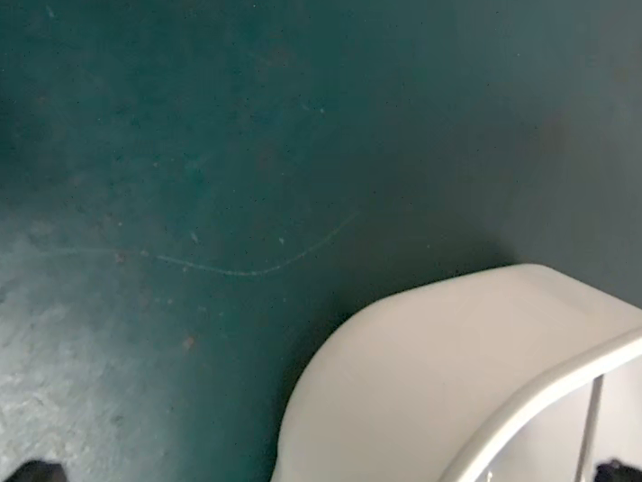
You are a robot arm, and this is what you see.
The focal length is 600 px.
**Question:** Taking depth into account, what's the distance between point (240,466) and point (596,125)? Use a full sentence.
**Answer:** The estimated distance from point (596,125) to point (240,466) is 17.9 centimeters.

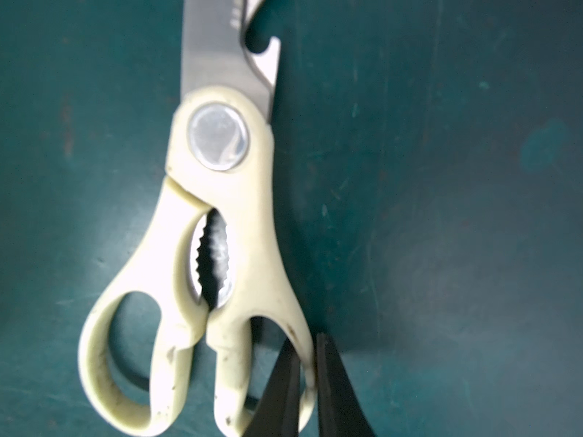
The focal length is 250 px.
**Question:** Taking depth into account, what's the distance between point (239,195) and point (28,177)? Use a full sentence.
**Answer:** The estimated distance from point (28,177) to point (239,195) is 6.8 centimeters.

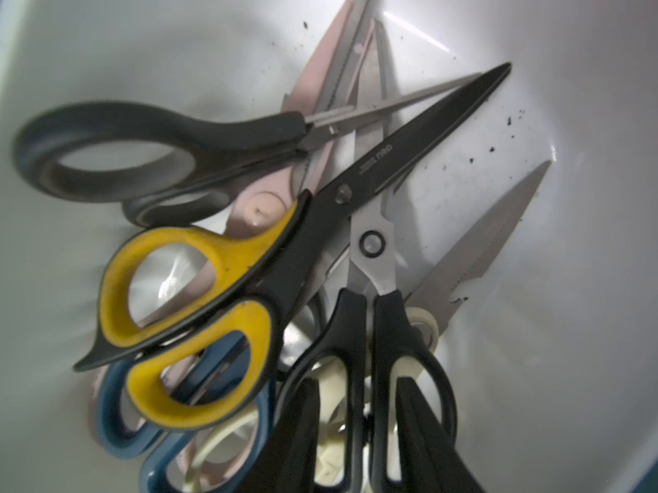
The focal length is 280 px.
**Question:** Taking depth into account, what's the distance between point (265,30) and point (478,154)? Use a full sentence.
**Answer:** The estimated distance from point (478,154) to point (265,30) is 10.0 centimeters.

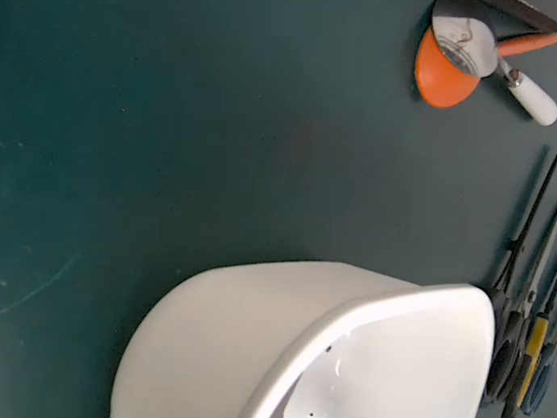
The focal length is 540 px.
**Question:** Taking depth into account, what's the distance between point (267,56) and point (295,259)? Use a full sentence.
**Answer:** The estimated distance from point (295,259) to point (267,56) is 7.9 centimeters.

